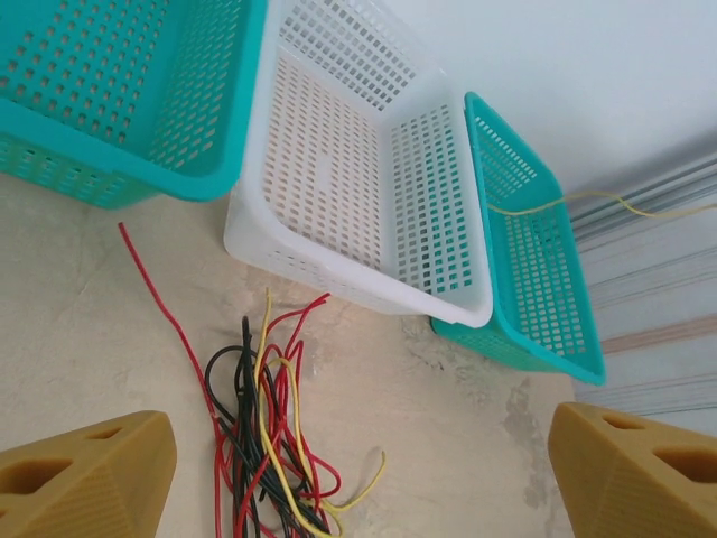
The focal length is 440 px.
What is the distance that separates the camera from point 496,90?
0.666 metres

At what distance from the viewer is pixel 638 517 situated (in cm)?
6.7

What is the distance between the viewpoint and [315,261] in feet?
0.905

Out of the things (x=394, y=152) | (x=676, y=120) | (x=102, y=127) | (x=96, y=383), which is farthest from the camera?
(x=676, y=120)

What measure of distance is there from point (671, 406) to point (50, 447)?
0.840 m

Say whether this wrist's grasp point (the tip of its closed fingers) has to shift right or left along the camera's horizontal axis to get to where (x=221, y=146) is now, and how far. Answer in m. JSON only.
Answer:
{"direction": "left", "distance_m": 0.079}

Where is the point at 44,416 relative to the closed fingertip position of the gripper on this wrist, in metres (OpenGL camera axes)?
(-0.171, -0.048, -0.143)

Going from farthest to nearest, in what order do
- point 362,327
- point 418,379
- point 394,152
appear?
point 394,152, point 418,379, point 362,327

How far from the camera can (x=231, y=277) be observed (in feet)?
1.147

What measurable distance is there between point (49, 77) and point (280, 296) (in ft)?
0.750

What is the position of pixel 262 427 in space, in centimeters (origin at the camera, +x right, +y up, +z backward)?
(-5.8, -10.3, -27.9)

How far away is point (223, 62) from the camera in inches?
12.01

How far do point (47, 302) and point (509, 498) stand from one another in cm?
50.1

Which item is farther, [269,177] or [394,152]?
[394,152]

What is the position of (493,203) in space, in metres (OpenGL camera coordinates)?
(0.234, 0.105, -0.733)

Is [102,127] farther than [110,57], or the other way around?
[110,57]

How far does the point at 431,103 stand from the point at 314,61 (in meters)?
0.154

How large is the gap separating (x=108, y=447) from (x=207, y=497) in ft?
0.795

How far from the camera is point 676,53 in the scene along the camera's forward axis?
2.004 ft

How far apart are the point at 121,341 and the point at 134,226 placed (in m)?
0.083

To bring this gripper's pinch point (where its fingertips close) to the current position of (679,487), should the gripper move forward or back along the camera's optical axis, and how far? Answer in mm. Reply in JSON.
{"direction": "back", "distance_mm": 34}

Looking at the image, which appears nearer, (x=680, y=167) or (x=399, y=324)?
(x=399, y=324)

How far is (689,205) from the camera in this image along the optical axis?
74.7 centimetres

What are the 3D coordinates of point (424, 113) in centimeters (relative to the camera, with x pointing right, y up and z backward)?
(8.8, 19.2, -55.0)

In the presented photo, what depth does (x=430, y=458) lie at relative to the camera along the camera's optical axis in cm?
43.4

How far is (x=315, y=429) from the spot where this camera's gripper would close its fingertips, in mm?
279

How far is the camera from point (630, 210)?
2.656ft
